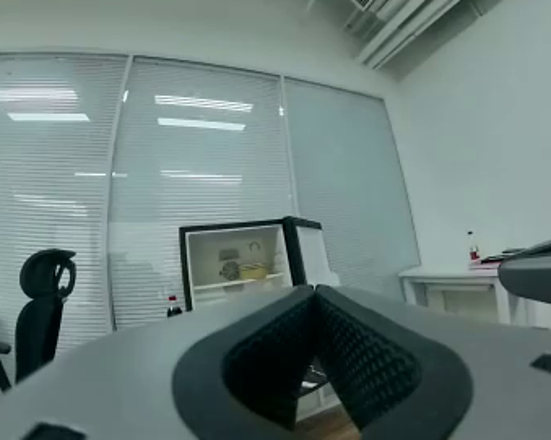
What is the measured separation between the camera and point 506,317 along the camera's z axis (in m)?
1.177

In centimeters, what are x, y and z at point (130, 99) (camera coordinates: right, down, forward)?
(-93.5, -70.6, 133.3)

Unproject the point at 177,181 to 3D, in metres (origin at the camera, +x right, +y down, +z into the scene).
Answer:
(-0.571, -0.211, 1.397)

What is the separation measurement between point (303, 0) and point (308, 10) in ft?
1.525

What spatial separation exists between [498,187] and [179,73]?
2405 millimetres

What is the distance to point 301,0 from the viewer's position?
6.146 ft

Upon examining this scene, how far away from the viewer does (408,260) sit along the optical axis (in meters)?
1.874

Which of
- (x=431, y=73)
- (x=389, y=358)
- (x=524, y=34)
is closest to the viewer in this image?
(x=389, y=358)

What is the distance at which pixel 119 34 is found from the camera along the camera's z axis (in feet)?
4.292

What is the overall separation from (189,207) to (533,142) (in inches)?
89.00

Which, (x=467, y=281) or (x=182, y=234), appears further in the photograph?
(x=467, y=281)

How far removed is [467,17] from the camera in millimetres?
1259

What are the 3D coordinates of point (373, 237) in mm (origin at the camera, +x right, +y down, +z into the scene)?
(726, 154, 1784)

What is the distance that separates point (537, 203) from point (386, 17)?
1.906 m

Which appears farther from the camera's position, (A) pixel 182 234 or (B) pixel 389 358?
(A) pixel 182 234

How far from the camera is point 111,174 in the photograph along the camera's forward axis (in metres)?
1.276

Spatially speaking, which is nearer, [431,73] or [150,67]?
[150,67]

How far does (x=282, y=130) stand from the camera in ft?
5.404

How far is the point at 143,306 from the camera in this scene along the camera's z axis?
127.2 cm

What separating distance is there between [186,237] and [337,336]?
88.3cm

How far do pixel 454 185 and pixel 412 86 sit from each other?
1079 mm

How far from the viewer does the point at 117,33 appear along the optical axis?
130.5cm

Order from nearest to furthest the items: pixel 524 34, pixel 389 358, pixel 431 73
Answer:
pixel 389 358
pixel 524 34
pixel 431 73
